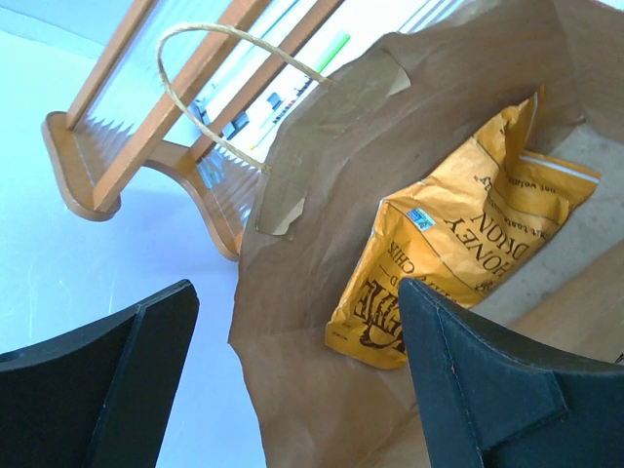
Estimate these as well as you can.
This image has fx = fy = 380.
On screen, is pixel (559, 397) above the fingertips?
No.
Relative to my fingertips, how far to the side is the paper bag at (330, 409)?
0.7 inches to the right or so.
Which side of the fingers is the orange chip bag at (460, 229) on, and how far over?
Roughly 5.5 inches to the right.
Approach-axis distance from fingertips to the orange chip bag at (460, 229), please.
It's 5.6 inches.
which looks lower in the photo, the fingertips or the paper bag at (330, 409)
In the photo, the paper bag at (330, 409) appears lower than the fingertips.
